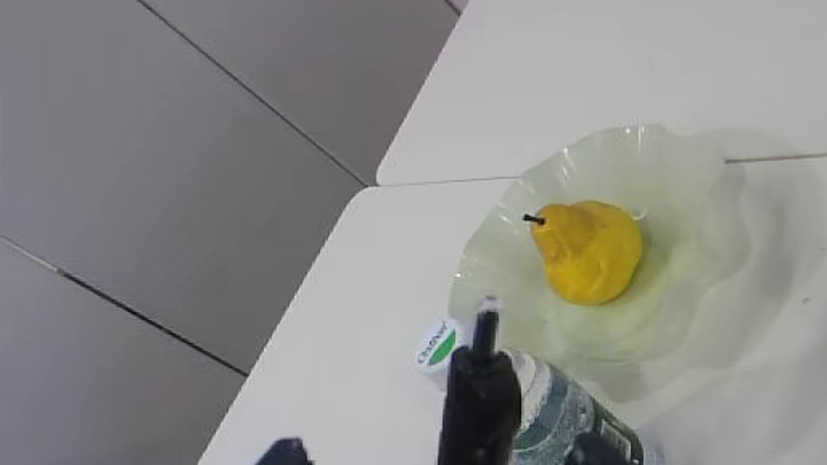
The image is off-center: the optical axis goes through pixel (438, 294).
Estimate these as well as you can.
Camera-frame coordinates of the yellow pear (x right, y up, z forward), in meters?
[0.102, 0.034, 0.532]
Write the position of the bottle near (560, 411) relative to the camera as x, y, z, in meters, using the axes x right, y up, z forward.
[0.062, -0.060, 0.401]
